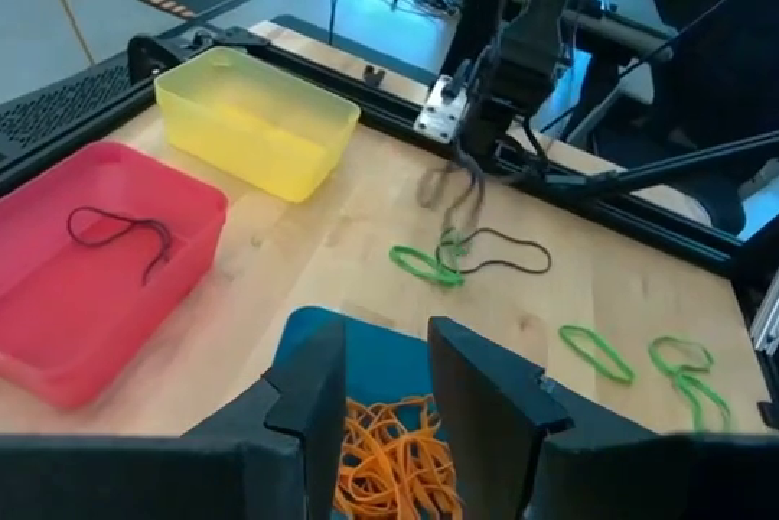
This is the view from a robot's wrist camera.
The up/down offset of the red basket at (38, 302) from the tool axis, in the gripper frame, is 0.088 metres down.
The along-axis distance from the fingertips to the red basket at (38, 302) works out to 0.216 metres.
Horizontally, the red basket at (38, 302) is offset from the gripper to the left.
